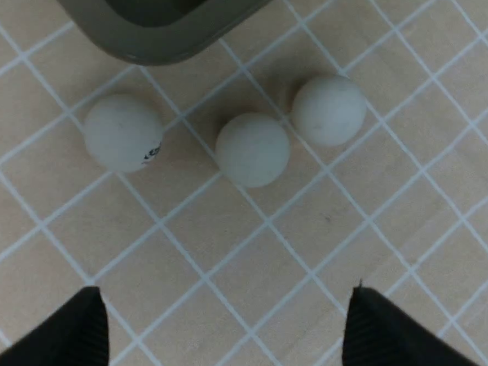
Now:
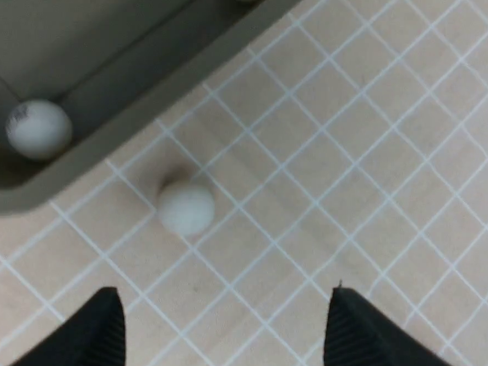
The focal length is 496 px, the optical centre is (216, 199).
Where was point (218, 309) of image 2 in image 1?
[355, 246]
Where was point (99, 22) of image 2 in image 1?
out of view
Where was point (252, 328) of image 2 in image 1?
[394, 274]
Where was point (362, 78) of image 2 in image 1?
out of view
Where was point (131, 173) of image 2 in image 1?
[259, 71]
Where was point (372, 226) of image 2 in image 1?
out of view
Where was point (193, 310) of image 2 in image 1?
[325, 245]
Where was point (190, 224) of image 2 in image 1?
[341, 129]
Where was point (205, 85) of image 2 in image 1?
out of view
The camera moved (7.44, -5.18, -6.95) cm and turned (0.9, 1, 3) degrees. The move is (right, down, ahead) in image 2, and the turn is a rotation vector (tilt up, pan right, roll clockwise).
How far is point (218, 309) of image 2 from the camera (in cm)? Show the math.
Match in image 1: (355, 246)
Lens distortion: small
With the camera's turn undone = (355, 246) rotated by (-0.9, -1, -3) degrees = (348, 247)
Parallax in x = 348 - 218 = 130 px
Pixels from centre = 348 - 216 = 132 px
Depth = (focal length * move right - pixels from centre * move ahead) / parallax = (496 * 7.44 - 132 * (-6.95)) / 130 = (3690.24 - (-917.4)) / 130 = 4607.64 / 130 = 35.4 cm
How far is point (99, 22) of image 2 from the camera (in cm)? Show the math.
Match in image 1: out of view, so can't triangulate
Estimated depth: about 36.6 cm
